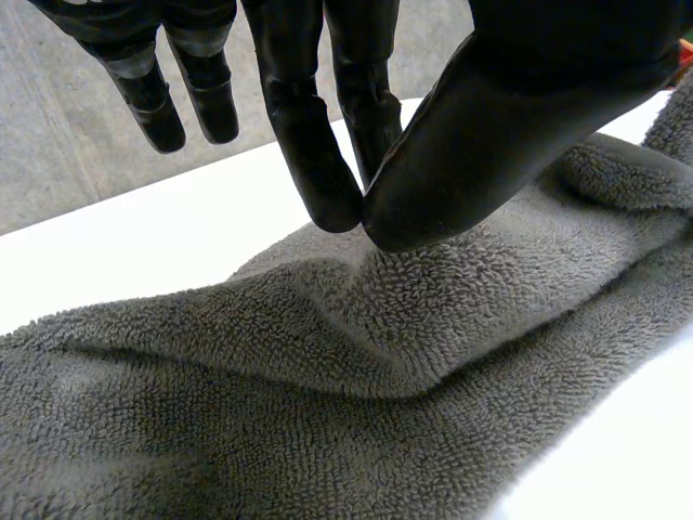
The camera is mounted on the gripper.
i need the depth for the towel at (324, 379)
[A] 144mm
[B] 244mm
[A]
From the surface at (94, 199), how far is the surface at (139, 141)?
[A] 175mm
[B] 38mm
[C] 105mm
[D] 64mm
[C]
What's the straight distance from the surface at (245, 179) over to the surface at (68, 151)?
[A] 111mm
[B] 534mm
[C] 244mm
[C]
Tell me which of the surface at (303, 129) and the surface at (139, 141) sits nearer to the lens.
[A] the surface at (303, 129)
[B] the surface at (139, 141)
[A]
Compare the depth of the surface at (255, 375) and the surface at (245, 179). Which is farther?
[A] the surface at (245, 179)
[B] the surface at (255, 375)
[A]
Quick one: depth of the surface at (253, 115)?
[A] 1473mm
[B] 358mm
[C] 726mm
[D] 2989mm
[C]
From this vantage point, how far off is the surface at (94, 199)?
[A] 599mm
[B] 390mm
[A]
